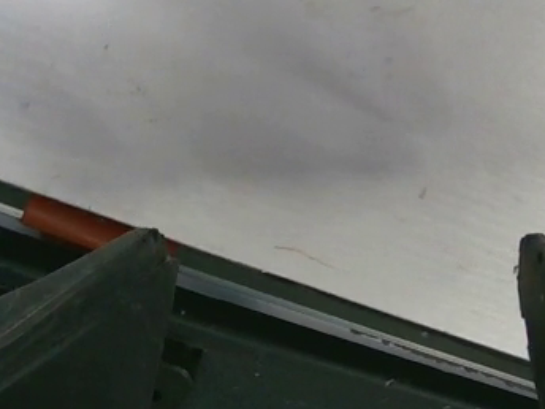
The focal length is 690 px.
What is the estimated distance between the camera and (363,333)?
0.687ft

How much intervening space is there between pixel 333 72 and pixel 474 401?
0.134m

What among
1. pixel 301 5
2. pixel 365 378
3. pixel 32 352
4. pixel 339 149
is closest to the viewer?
pixel 32 352

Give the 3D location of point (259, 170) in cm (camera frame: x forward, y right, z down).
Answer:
(16.9, -0.3, -0.9)

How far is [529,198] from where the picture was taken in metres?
0.172

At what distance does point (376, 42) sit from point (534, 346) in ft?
0.234

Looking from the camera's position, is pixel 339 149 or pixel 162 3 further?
pixel 339 149

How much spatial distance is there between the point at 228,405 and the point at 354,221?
0.082 m

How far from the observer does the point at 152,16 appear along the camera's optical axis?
145 millimetres

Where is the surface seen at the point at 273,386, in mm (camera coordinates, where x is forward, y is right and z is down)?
(218, 1, 56)

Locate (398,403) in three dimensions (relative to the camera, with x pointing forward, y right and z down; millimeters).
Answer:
(225, 42, 65)

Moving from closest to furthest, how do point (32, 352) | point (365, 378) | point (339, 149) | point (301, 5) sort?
point (32, 352), point (301, 5), point (339, 149), point (365, 378)

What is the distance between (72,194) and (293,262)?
0.059 metres

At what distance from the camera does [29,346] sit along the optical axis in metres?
0.095

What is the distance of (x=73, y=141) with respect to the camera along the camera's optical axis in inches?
6.51

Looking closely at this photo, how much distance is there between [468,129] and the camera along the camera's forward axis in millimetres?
160

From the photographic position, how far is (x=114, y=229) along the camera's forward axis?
0.629 feet

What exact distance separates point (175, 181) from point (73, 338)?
0.069m

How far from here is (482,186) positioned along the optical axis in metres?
0.170

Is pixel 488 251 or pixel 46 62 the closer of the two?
pixel 46 62

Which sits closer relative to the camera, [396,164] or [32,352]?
[32,352]

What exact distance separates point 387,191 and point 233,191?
1.51 inches

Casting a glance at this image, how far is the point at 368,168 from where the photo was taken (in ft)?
0.551
